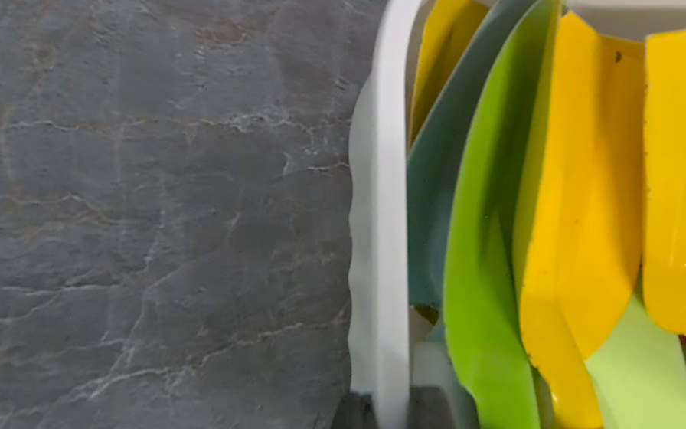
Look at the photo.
Checking: how far is pixel x=385, y=408 from pixel x=252, y=389? In millimeters, please. Answer in JSON. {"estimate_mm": 72}
Tell me the distance between the camera and pixel x=252, y=389. In millimeters, please. Answer in JSON. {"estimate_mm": 153}
What is the depth separation between pixel x=471, y=278 and pixel x=8, y=73, the farther of the two? In millimeters, please. Answer in JSON. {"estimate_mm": 21}
